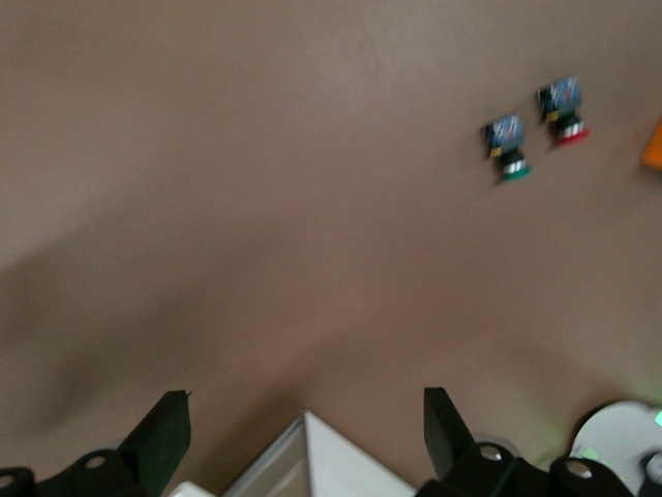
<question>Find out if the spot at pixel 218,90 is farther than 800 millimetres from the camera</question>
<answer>no</answer>
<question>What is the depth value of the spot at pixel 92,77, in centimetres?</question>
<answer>I'd say 45.2 centimetres.</answer>
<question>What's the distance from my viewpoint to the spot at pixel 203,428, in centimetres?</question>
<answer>The camera is 57.2 centimetres from the spot at pixel 203,428.</answer>
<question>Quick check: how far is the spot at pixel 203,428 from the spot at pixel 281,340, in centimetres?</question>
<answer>About 17.6 centimetres apart.</answer>
